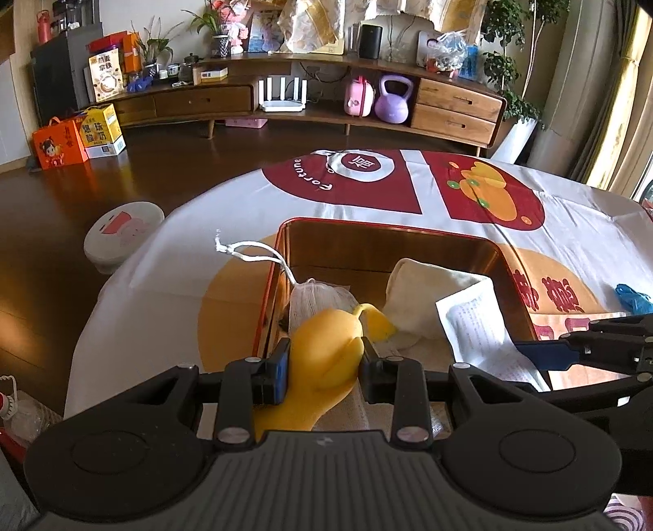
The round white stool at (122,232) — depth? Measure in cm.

Around 74.4 cm.

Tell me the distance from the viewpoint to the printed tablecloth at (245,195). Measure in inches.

Around 14.1 in.

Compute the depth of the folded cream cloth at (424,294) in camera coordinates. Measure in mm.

Around 188 mm.

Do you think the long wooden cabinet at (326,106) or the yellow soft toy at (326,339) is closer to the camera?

The yellow soft toy.

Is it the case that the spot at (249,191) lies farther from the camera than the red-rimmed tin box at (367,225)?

Yes.

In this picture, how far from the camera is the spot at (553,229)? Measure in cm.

Around 38.0 cm.

